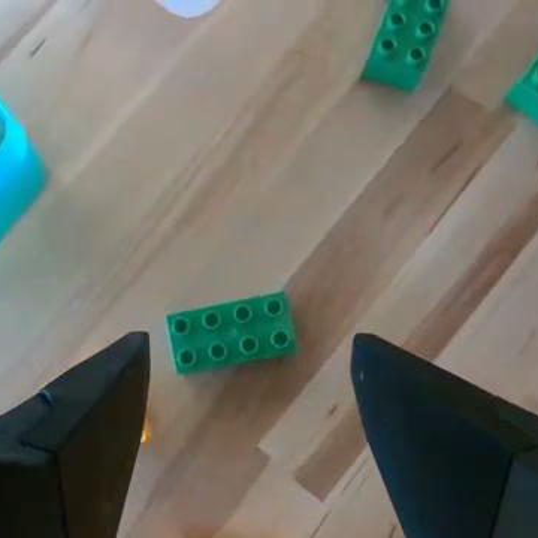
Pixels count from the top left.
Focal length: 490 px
Question: The green block at (230, 332) width?
(A) 3.2 cm
(B) 5.1 cm
Answer: (A)

Question: How far away does the green block at (230, 332) sit from the point where this was shot?
(A) 35.1 cm
(B) 24.6 cm
Answer: (B)

Question: What's the overall length of the green block at (230, 332)?
(A) 9.4 cm
(B) 13.9 cm
(C) 4.2 cm
(D) 6.3 cm
Answer: (D)

